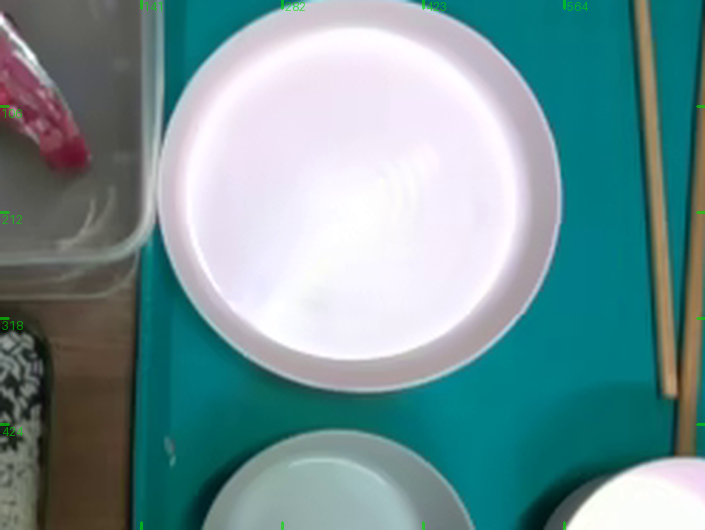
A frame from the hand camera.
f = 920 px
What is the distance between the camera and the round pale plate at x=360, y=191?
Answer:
17.8 inches.
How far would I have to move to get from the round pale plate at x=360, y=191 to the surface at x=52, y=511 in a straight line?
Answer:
8.3 inches.
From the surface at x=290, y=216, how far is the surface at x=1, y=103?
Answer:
5.7 inches.
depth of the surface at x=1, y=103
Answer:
14.9 inches.
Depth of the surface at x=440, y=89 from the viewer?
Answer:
18.1 inches.
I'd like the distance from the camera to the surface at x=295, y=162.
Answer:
17.6 inches.
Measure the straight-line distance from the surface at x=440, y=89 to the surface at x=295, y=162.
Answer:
3.1 inches.
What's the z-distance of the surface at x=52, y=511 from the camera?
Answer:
16.3 inches.
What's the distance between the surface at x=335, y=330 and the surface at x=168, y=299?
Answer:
3.2 inches.
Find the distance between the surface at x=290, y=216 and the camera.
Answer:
17.5 inches.
